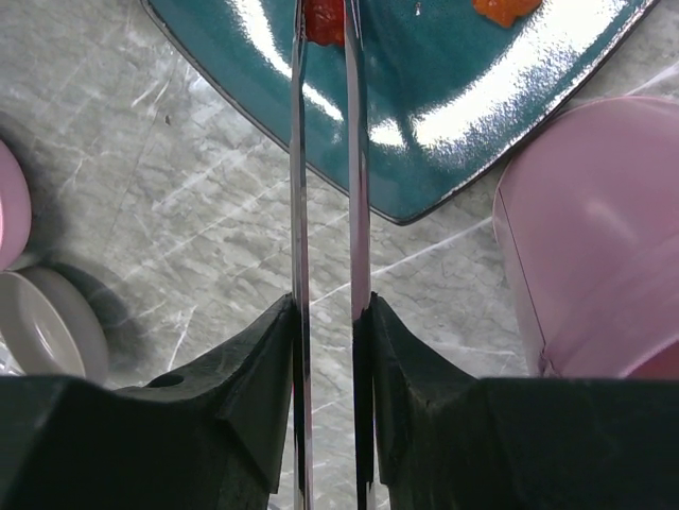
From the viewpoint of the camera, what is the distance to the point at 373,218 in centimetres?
23.4

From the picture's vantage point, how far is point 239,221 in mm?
257

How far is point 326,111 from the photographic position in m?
0.199

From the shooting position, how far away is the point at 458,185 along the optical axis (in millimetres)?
196

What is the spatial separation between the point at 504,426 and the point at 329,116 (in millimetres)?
187

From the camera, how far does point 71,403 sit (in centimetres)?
3.3

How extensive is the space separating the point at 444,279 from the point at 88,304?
10.60 inches

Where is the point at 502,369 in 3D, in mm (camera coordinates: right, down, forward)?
(96, 72, 258)

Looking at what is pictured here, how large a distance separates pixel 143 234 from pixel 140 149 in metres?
0.058

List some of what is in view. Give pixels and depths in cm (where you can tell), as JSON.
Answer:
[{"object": "pink container", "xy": [594, 235]}, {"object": "plate", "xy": [424, 107], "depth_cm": 18.9}]

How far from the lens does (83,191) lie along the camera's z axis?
0.904ft

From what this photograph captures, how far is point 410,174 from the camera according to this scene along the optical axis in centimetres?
20.0

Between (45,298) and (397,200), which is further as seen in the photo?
(45,298)

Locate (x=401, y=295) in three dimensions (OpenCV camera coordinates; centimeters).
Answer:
(3.3, 2.6, 25.3)

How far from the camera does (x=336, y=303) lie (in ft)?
0.872

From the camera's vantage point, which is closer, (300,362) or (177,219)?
(300,362)

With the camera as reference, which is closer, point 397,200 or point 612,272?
point 612,272

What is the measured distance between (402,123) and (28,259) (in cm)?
30.2
